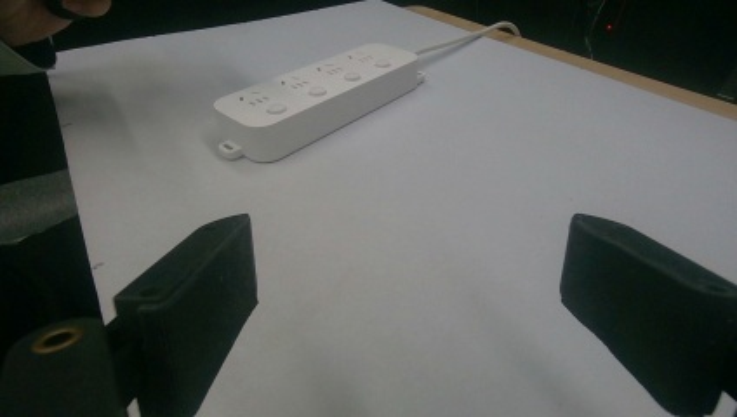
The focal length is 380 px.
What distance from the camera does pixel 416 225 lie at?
0.779 feet

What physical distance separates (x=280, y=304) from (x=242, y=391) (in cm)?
4.4

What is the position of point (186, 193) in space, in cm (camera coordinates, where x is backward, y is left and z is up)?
(-25.7, 12.3, 1.0)

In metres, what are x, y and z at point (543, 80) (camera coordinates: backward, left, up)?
(-0.412, -0.192, 0.139)

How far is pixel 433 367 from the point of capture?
0.168m

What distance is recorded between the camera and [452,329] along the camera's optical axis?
183 millimetres

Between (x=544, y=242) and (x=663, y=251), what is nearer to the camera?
(x=663, y=251)

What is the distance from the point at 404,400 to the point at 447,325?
0.043 m

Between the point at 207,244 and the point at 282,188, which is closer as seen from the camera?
the point at 207,244

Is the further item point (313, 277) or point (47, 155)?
point (47, 155)

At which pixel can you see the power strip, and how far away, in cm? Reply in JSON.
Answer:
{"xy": [322, 96], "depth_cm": 30.6}

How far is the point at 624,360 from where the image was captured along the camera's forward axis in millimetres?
81

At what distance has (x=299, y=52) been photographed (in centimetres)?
46.7

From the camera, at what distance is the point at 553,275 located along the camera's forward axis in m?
0.208

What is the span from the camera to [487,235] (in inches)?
9.11

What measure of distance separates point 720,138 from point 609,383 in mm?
290

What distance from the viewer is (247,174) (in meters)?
0.275

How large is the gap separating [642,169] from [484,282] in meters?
0.183
